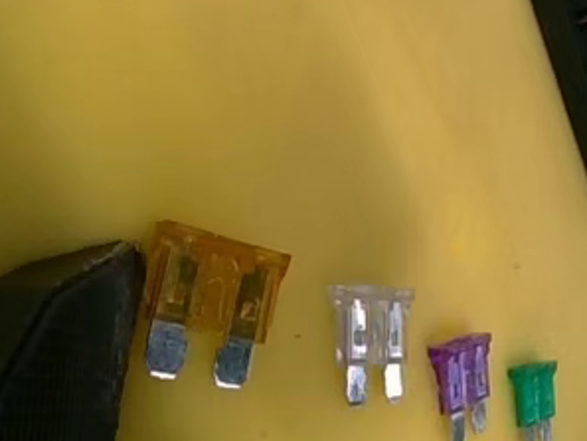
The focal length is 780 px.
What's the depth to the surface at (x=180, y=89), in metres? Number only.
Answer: 0.106
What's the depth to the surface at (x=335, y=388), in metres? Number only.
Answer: 0.122
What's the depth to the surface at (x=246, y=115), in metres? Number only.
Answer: 0.115
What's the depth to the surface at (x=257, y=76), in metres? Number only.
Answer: 0.118
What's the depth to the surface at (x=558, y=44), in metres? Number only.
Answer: 0.220
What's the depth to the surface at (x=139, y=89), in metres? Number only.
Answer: 0.101
